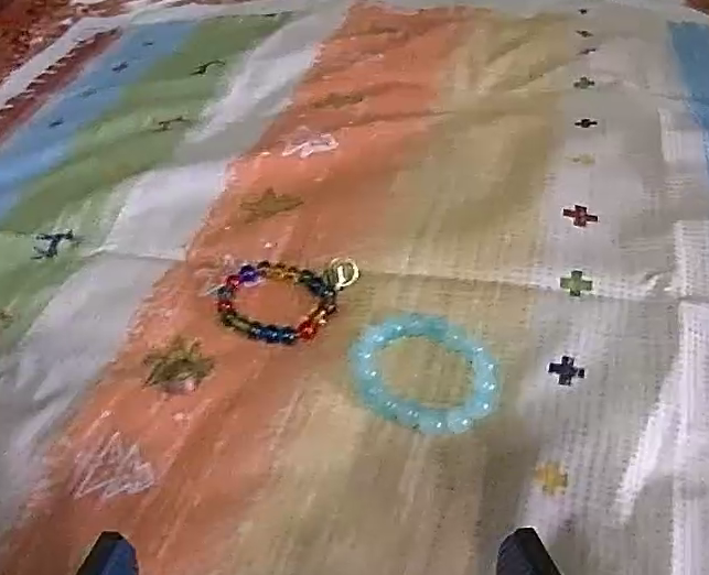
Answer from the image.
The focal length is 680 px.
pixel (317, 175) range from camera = 0.442 meters
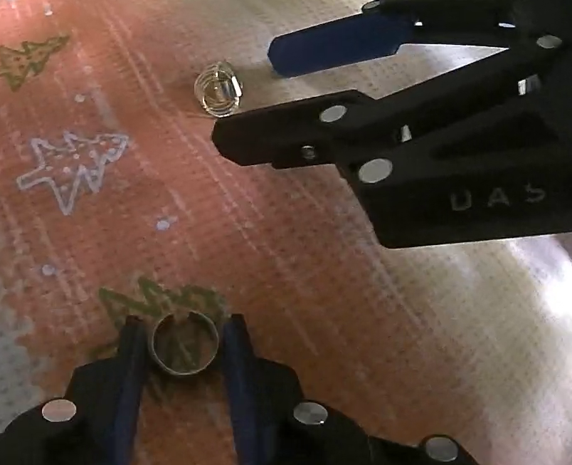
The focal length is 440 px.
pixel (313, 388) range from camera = 0.121 meters
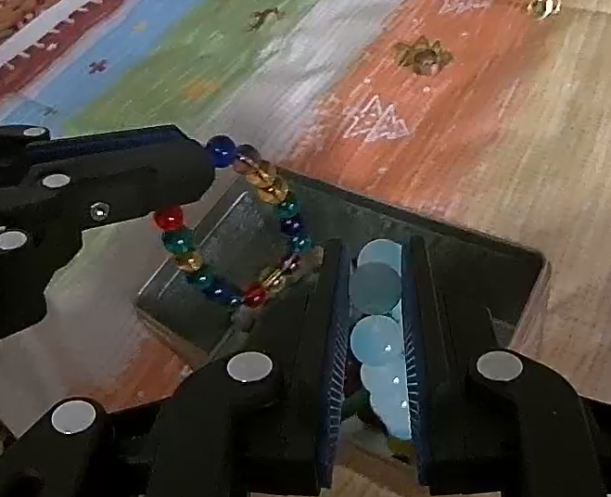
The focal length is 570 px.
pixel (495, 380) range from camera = 0.074 meters
